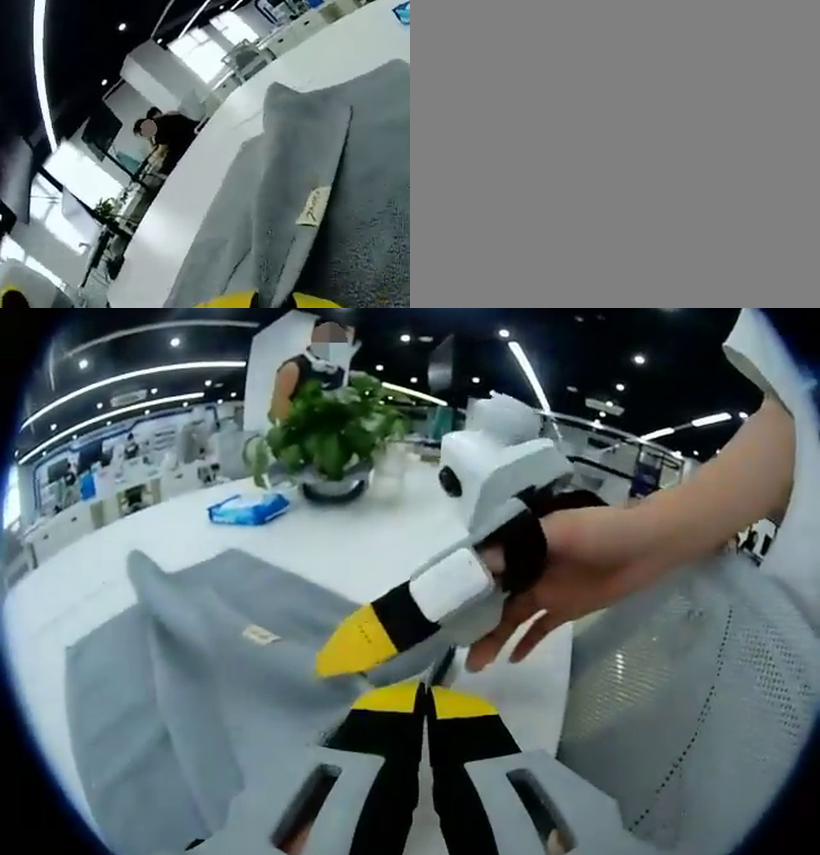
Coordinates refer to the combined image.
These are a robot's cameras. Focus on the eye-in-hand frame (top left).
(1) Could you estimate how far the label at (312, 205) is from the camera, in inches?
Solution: Its depth is about 6.2 inches.
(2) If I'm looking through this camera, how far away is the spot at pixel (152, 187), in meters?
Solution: Estimated at 2.225 meters.
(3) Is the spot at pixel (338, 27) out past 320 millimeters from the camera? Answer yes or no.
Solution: yes
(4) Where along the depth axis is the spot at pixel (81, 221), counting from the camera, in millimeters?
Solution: Somewhere near 929 millimeters.
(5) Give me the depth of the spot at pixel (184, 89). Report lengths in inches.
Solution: Around 176.9 inches.
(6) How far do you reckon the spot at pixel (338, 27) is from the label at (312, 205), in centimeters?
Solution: Around 80.8 centimeters, point to point.
